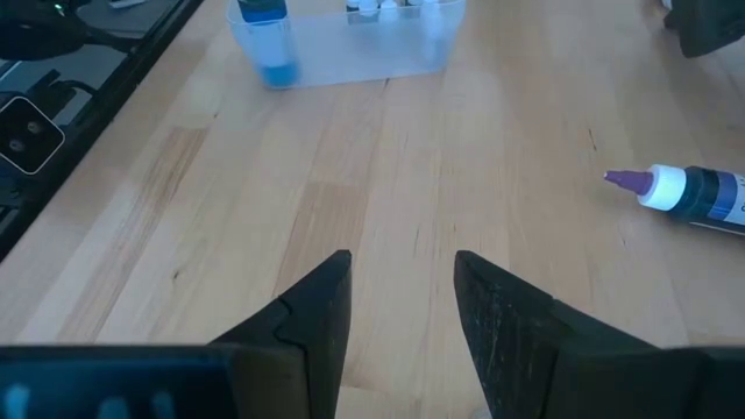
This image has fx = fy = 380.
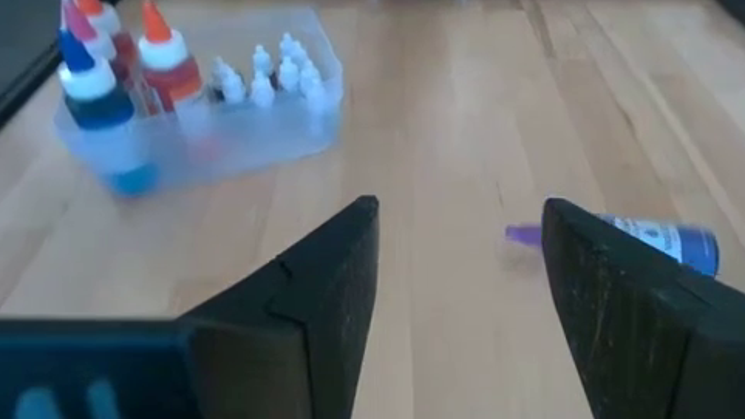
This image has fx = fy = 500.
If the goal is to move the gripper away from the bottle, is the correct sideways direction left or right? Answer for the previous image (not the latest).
left
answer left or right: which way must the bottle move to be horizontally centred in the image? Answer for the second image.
right
